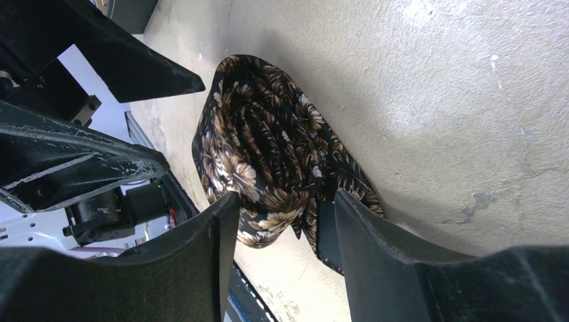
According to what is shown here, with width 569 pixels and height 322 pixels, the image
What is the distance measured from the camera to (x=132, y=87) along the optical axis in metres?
0.223

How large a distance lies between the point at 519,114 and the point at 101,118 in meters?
0.753

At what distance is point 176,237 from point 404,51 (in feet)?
0.361

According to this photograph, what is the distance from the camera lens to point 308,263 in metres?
0.220

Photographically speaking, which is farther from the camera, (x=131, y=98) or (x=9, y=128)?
(x=131, y=98)

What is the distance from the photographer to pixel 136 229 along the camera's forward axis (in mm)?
478

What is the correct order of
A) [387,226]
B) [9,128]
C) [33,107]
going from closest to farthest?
[387,226] → [9,128] → [33,107]

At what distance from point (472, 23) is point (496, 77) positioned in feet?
0.065

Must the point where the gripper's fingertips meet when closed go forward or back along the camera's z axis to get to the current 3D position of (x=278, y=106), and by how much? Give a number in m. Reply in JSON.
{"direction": "forward", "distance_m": 0.021}

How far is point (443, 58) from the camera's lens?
0.107m

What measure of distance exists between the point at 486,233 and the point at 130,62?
23.6 cm

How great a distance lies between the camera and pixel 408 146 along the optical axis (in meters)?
0.128

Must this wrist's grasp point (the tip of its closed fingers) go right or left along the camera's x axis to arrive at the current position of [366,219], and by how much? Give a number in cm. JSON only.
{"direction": "right", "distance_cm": 2.8}

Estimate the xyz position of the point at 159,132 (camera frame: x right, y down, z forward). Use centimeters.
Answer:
(-21.9, -5.6, 48.7)

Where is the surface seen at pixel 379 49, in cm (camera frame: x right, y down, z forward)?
(3.9, -5.1, 12.7)

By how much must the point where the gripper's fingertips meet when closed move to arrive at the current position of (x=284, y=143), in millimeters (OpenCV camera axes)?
(-2, -27, 11)

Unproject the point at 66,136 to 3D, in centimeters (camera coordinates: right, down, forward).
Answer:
(-10.8, -1.4, 14.0)

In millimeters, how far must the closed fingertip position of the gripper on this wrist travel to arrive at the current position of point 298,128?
43

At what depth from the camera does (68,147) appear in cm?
14.7

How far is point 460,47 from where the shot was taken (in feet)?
0.334

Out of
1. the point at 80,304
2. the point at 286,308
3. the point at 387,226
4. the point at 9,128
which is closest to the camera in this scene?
the point at 80,304

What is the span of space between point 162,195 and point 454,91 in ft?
1.570

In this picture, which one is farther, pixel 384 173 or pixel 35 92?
pixel 35 92

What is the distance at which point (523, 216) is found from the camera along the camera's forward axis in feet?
0.327

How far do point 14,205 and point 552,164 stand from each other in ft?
0.799

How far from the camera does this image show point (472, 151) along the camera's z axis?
10.8cm

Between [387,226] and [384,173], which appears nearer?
[387,226]
